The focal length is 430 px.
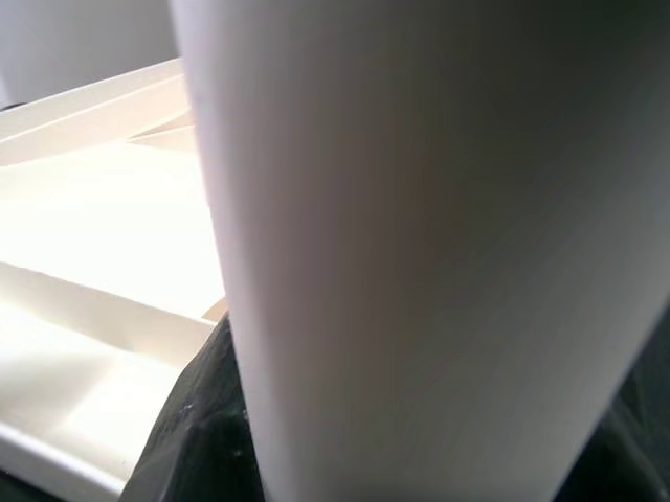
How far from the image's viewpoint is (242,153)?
0.180 feet

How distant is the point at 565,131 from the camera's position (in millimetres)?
46

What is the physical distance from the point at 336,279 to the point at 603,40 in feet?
0.128

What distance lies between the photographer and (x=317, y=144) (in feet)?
0.166

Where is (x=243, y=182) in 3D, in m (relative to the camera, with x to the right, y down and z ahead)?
(-0.012, -0.009, 0.057)

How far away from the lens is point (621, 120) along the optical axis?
0.046 m

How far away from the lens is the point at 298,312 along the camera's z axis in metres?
0.061

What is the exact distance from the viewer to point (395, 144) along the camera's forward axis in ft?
0.158

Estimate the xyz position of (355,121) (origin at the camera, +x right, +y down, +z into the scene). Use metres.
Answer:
(0.002, -0.014, 0.048)

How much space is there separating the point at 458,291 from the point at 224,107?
1.48 inches

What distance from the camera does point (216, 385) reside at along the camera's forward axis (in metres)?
0.065

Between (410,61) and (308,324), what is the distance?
3.7 centimetres

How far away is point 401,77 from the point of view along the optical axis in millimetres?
45

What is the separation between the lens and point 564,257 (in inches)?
2.06

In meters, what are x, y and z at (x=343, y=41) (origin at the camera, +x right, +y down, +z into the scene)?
(0.001, -0.022, 0.045)

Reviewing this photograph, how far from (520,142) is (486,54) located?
0.033 ft
